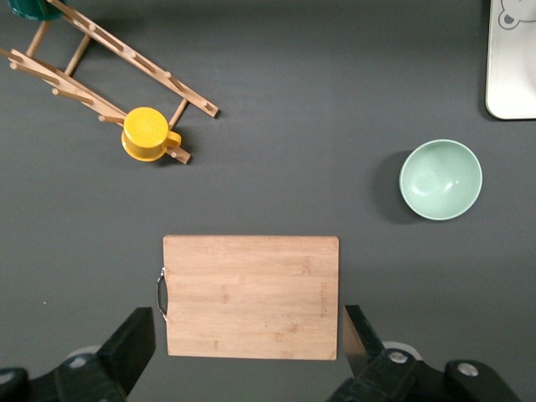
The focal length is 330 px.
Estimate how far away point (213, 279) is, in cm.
62.2
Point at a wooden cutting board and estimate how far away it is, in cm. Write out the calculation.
Location: (249, 296)
Edge pixels: (167, 297), (337, 298)
Span in pixels = sqrt((337 - 167)**2 + (298 - 297)**2) = 170 px
Real span ~ 32.8 cm
Depth = focal length * real span / span in pixels = 330 * 32.8 / 170 = 63.7 cm
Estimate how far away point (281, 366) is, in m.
0.640
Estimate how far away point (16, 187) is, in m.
0.639
